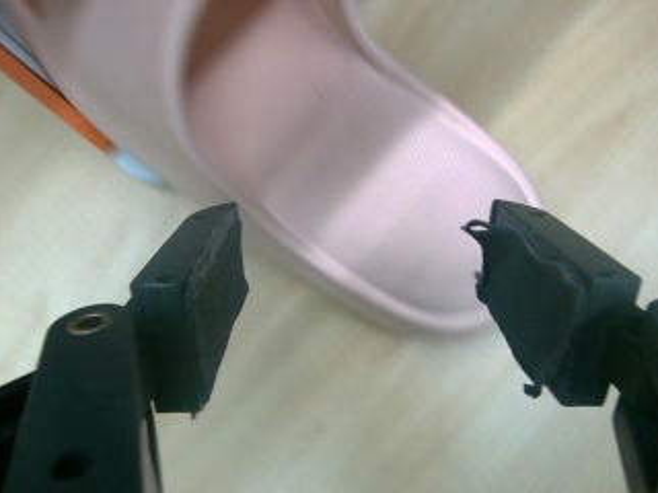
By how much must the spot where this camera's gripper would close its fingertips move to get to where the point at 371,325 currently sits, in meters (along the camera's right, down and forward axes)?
(0.012, 0.039, 0.084)

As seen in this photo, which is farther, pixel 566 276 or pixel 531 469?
pixel 531 469

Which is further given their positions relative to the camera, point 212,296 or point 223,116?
point 223,116

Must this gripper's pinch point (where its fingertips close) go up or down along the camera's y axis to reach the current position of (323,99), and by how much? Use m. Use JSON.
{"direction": "up", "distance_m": 0.063}

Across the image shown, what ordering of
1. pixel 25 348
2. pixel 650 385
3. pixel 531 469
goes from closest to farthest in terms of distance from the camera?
pixel 650 385 < pixel 531 469 < pixel 25 348

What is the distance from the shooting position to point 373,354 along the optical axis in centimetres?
19.0

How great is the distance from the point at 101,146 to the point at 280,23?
0.333ft

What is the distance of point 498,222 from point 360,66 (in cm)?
13.0

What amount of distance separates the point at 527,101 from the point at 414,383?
0.446ft

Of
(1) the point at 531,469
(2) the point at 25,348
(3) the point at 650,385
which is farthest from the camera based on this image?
(2) the point at 25,348

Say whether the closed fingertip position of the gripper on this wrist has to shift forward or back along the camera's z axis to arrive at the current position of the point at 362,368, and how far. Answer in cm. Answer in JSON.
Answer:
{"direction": "forward", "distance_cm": 8.2}

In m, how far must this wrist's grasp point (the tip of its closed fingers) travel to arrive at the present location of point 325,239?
0.092

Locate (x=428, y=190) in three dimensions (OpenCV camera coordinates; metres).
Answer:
(0.045, -0.025, 0.199)

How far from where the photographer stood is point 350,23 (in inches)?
8.16

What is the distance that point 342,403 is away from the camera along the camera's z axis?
0.188 meters

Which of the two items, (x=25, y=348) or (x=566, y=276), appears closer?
(x=566, y=276)

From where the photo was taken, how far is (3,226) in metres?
0.211

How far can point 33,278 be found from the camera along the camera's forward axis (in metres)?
0.206

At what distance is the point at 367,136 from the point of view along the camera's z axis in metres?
0.202

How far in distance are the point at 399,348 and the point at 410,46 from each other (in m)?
0.140

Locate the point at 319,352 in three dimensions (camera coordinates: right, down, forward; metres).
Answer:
(-0.004, 0.045, 0.192)

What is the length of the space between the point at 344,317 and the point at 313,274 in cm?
2.3

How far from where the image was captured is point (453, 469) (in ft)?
0.593

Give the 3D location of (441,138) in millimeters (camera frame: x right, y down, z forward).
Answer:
(51, -49, 201)

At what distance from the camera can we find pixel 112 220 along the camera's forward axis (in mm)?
208

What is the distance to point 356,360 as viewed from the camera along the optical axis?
0.190 metres

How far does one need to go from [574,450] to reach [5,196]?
0.911 ft
